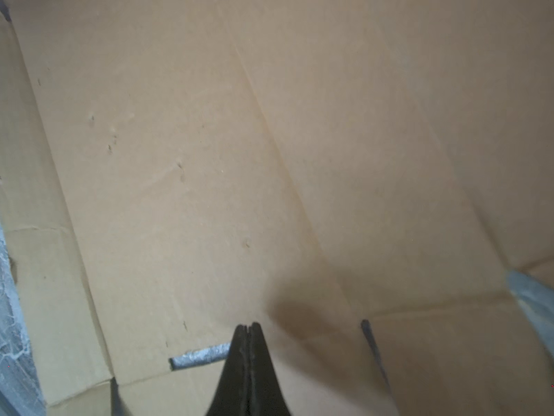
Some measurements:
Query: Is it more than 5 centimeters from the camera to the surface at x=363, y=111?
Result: Yes.
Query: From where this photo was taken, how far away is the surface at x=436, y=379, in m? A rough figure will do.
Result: I'd say 0.10 meters.
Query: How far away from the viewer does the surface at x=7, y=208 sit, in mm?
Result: The surface at x=7, y=208 sits about 147 millimeters away.
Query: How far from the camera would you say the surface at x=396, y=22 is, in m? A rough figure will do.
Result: The camera is 0.10 meters from the surface at x=396, y=22.
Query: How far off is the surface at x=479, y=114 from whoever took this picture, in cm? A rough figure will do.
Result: Roughly 9 centimeters.
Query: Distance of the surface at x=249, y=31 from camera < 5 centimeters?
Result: No.
